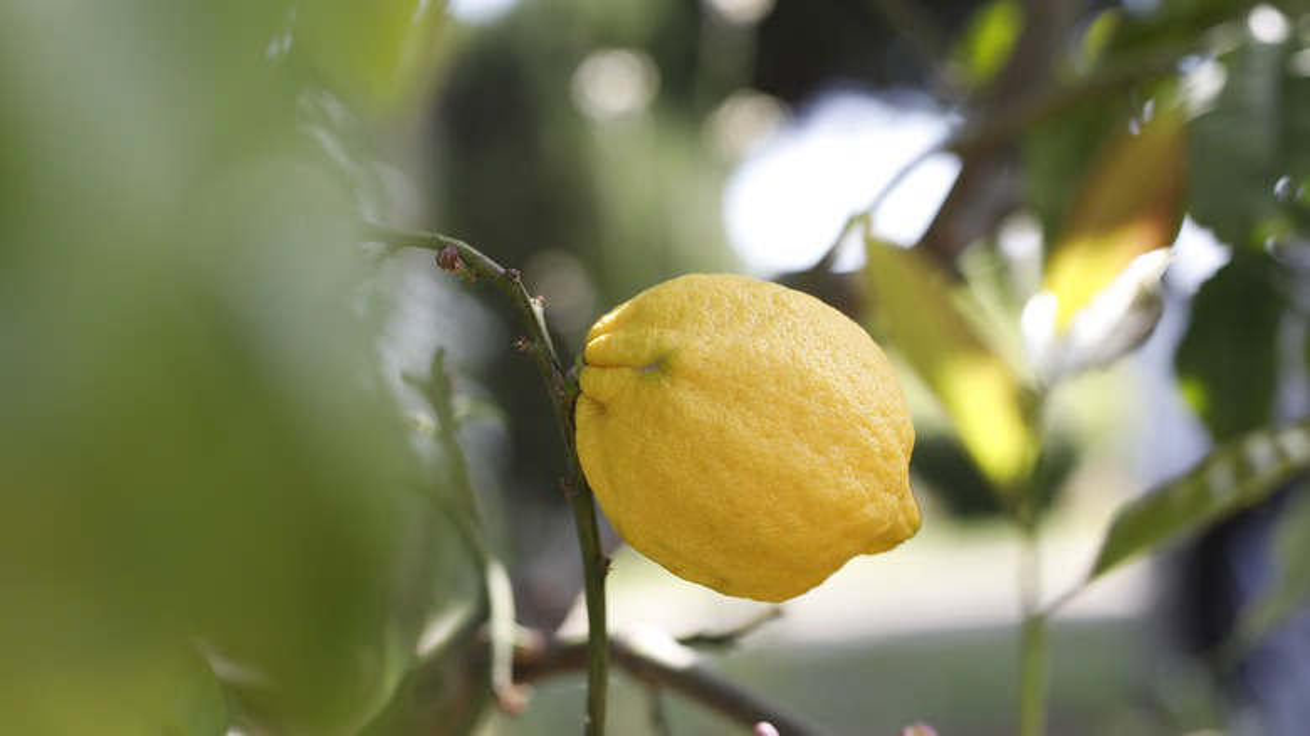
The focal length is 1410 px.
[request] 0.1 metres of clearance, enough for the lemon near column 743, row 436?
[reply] Yes
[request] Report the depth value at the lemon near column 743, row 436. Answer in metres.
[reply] 0.268 metres
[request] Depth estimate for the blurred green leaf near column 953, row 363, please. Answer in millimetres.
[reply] 446 millimetres
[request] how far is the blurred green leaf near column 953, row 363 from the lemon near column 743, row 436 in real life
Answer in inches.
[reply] 7.7 inches
